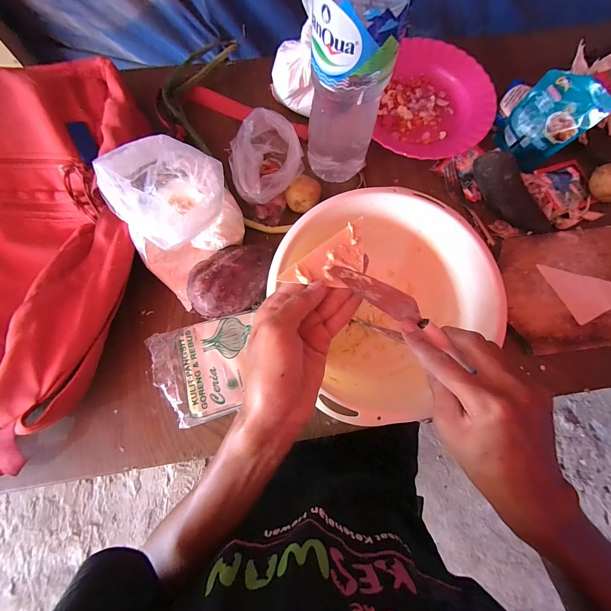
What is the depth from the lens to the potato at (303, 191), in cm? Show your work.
Opposite edges: (289, 208), (317, 181)
Physical size across the line of sight ≈ 5.5 cm
Apparent size = √((317 − 289)² + (208 − 181)²) = 39 px
Focal length ≈ 290 px
Distance from the camera = focal length × physical size / apparent size = 290 × 5.5 / 39 = 40.9 cm
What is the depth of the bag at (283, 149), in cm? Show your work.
Opposite edges: (262, 107), (262, 204)
Physical size across the line of sight ≈ 12.9 cm
Apparent size = 204 − 107 = 97 px
Distance from the camera = focal length × physical size / apparent size = 290 × 12.9 / 97 = 38.6 cm
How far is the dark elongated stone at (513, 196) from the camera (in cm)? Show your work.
Opposite edges: (488, 151), (535, 234)
Physical size across the line of sight ≈ 13.5 cm
Apparent size = √((535 − 488)² + (234 − 151)²) = 95 px
Distance from the camera = focal length × physical size / apparent size = 290 × 13.5 / 95 = 41.2 cm
